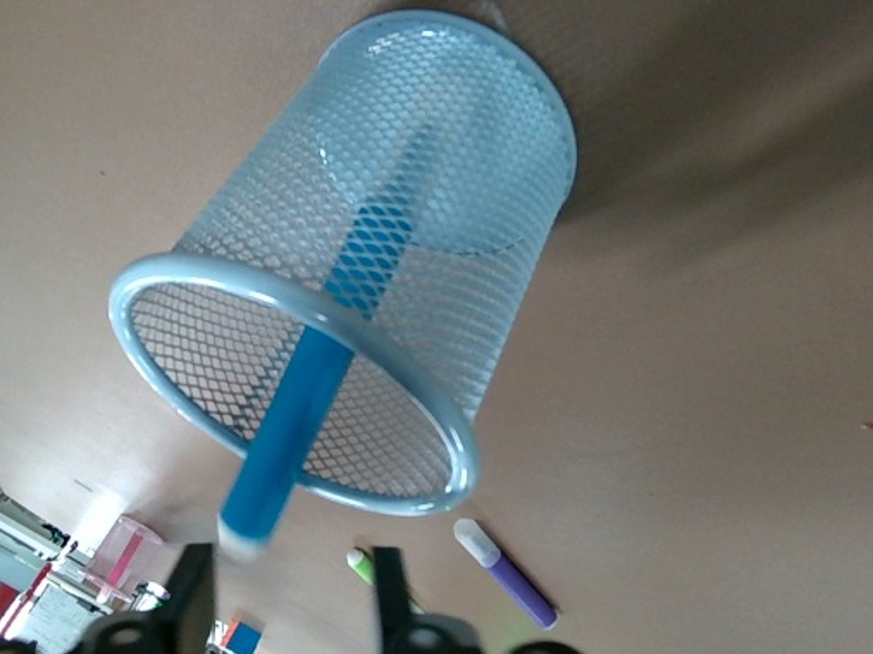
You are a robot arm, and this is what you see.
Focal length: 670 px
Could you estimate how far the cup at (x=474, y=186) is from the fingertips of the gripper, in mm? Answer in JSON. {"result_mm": 103}
